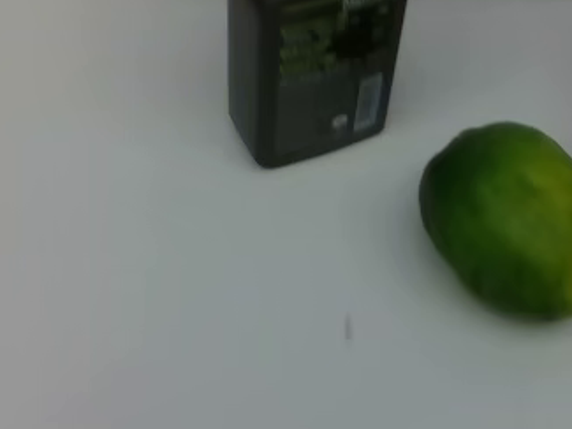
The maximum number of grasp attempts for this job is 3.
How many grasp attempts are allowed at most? 3 attempts
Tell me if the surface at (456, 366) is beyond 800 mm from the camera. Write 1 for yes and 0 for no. 0
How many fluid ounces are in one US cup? There are 8 US fluid ounces in one US cup.
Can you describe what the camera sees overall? A blurry view looks down on a plain, pale surface. A dark box with a small whitish label sits at the top, partly cut off, and a rounded green object that looks like a fruit is at the right edge.
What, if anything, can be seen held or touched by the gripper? No gripper is visible in the photo, and nothing can be seen being held.
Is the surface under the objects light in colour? Yes, it is pale.
